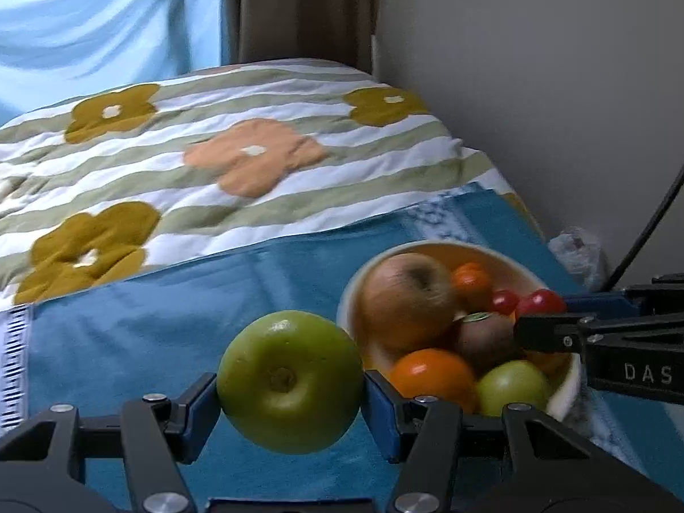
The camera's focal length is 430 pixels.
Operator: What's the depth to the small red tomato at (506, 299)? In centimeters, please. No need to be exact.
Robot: 33 cm
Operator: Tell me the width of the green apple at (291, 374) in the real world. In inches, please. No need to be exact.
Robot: 2 in
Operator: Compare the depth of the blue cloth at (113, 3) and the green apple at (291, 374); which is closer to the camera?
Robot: the green apple
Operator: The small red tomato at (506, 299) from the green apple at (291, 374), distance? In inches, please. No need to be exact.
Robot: 11 in
